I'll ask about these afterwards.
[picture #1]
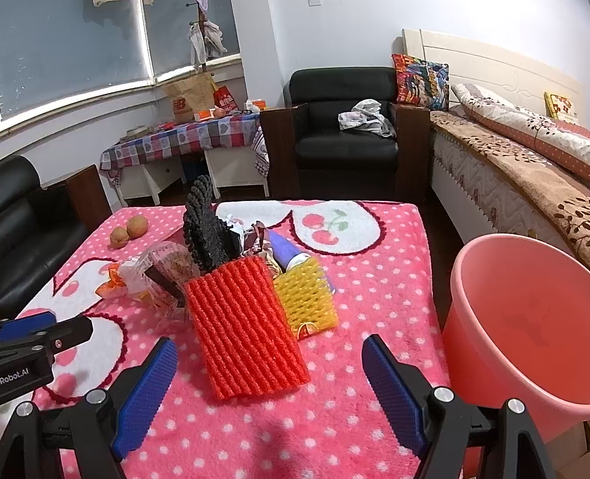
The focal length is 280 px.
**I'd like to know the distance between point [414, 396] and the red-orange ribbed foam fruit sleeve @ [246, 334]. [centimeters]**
roughly 12.0 cm

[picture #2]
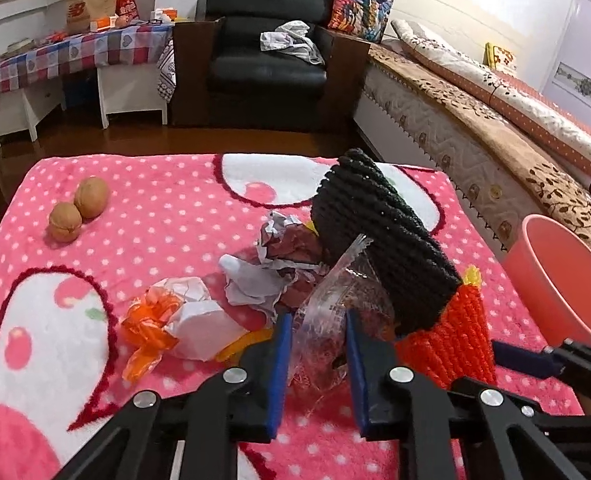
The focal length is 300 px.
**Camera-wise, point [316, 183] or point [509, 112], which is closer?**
The nearer one is point [316, 183].

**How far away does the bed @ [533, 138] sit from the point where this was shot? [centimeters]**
I'd estimate 69.9 cm.

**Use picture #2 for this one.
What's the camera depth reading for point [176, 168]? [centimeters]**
The camera is 27.9 cm from point [176, 168].

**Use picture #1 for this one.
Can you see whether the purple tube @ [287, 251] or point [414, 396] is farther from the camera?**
I think the purple tube @ [287, 251].

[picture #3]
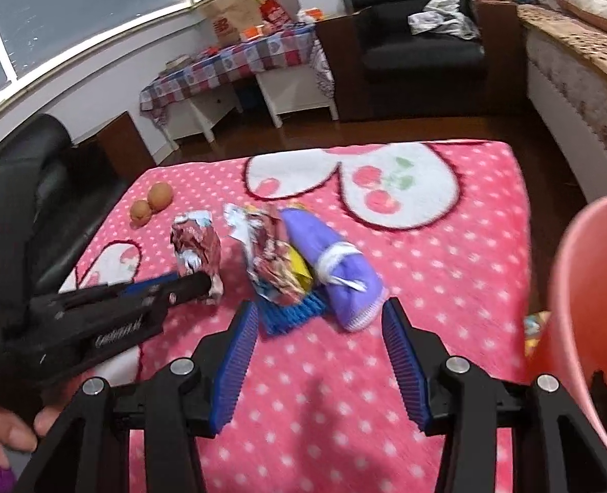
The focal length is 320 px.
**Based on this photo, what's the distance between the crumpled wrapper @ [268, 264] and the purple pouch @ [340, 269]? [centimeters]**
About 4.6 cm.

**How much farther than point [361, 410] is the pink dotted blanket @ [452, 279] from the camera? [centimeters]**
Close to 3.4 cm.

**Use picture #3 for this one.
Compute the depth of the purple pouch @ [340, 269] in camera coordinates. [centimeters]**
Roughly 20.2 cm from the viewpoint.

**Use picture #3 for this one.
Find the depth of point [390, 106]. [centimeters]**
131.4 cm or so.

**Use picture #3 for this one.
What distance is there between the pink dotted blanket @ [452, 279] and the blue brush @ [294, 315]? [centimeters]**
It comes to 10.8 cm.

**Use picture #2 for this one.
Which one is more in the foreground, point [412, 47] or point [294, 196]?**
The nearer one is point [294, 196].

